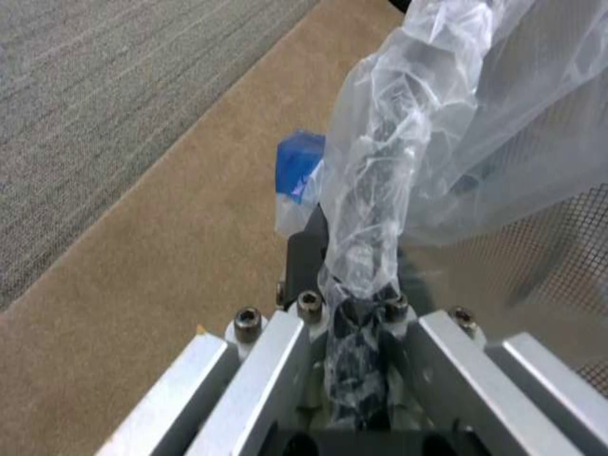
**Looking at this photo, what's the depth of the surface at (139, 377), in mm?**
I'd estimate 412 mm.

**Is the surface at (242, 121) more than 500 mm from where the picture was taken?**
yes

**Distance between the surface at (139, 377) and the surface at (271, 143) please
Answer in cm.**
About 42.4 cm, straight-line.

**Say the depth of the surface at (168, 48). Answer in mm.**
Depth: 702 mm.

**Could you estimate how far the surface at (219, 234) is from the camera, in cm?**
That's 54.4 cm.

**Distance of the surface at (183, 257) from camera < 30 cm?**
no

